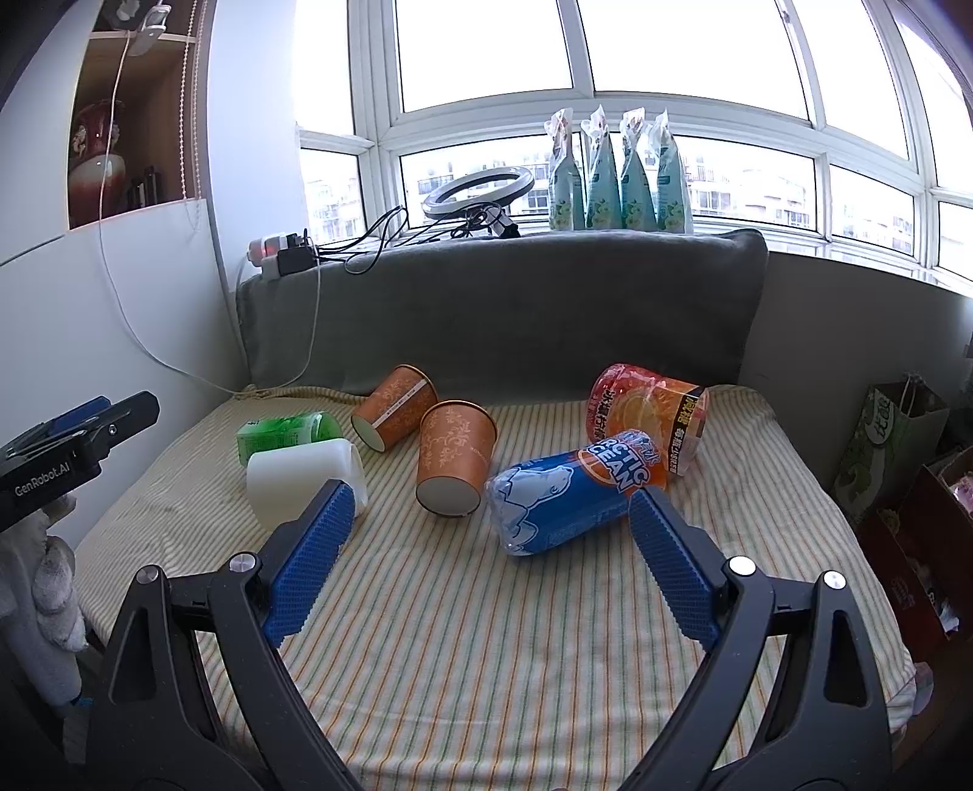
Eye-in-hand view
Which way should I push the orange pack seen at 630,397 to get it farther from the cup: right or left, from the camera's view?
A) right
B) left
A
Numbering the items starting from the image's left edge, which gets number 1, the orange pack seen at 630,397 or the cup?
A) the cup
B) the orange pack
A
